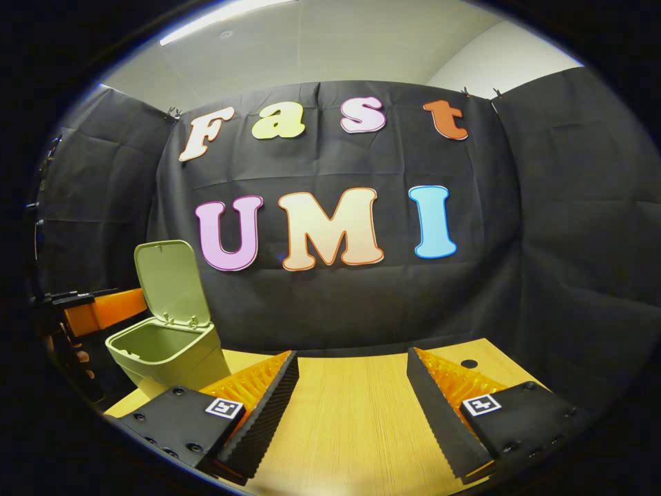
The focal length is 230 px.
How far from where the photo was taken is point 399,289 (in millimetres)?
792

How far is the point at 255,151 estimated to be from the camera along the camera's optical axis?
782 mm

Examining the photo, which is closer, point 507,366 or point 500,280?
point 507,366

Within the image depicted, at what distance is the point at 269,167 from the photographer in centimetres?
78.1

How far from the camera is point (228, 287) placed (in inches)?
30.91

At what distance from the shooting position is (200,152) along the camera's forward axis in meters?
0.768

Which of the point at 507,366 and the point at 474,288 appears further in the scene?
the point at 474,288

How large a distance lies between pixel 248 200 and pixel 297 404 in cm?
74.9

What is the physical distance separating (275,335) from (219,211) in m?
0.574

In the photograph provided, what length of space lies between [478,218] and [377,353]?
0.754 m

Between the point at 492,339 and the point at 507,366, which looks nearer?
the point at 507,366

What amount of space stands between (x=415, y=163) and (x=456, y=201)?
0.754 feet

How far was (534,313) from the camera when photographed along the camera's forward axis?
682 mm

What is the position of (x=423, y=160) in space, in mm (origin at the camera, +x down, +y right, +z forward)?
(-402, 355, 782)

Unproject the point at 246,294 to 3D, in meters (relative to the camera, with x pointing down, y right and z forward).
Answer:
(0.188, -0.314, 0.789)

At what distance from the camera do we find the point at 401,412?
37.1cm

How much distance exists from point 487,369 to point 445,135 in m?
1.025

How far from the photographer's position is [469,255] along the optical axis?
2.562ft

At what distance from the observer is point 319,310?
79.8 cm

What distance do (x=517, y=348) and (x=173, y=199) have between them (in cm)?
178.6

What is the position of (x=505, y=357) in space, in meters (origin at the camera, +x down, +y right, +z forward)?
(0.407, 0.594, 0.511)
